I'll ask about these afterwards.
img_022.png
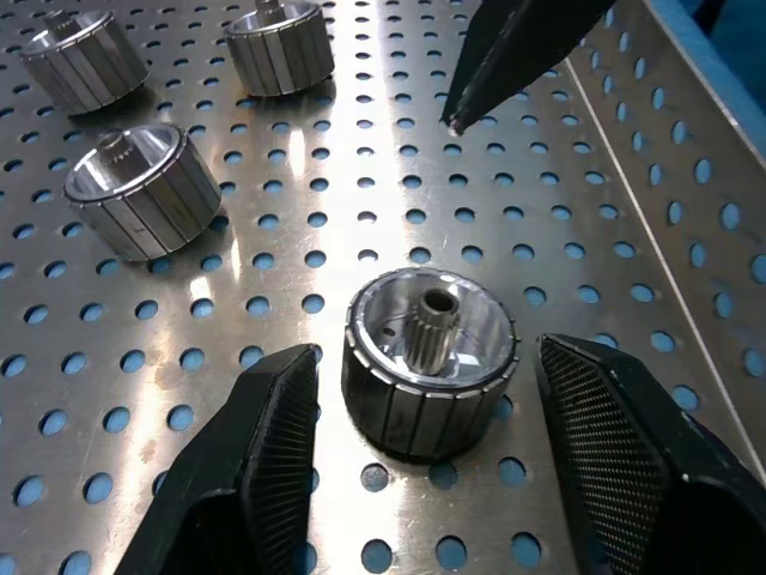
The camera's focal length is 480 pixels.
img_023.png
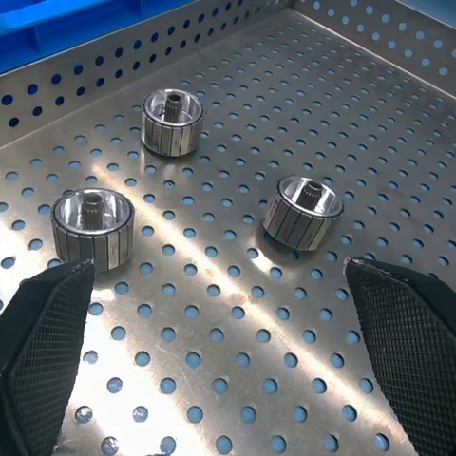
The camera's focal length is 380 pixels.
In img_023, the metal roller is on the right.
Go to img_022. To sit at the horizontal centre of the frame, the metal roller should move right.
